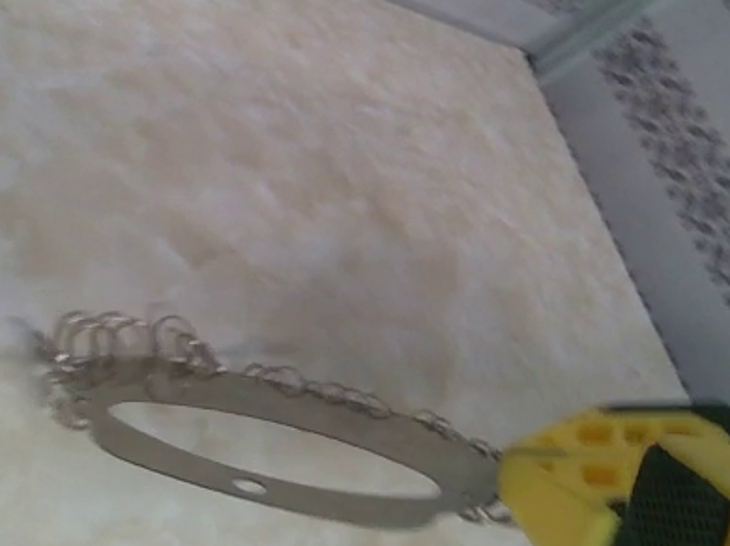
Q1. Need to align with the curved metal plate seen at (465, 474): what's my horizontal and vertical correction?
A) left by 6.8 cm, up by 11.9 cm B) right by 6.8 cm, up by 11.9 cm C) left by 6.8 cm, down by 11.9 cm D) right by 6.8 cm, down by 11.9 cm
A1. D) right by 6.8 cm, down by 11.9 cm

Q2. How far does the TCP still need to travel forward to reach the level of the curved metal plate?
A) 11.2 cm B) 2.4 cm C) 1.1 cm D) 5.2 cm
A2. A) 11.2 cm

